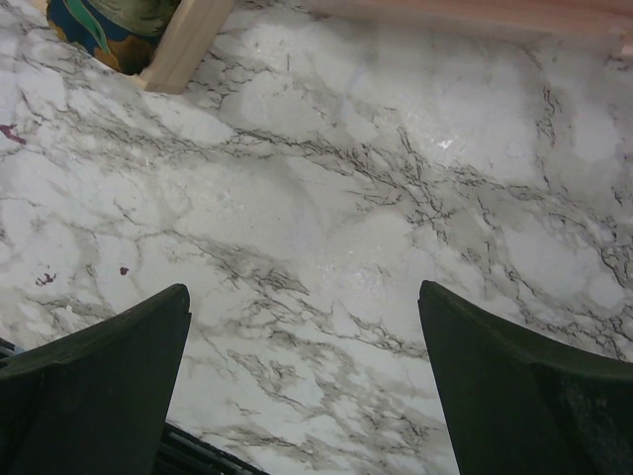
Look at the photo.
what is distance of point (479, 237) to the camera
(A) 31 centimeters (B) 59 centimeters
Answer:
(A) 31 centimeters
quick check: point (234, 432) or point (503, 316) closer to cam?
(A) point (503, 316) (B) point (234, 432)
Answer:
(A) point (503, 316)
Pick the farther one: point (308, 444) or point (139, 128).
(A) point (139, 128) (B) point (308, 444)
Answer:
(B) point (308, 444)
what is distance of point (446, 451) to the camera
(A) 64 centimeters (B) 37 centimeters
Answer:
(B) 37 centimeters
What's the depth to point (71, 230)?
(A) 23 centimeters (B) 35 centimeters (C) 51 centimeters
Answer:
(B) 35 centimeters
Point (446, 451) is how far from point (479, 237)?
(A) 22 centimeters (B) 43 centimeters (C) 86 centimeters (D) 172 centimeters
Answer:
(A) 22 centimeters
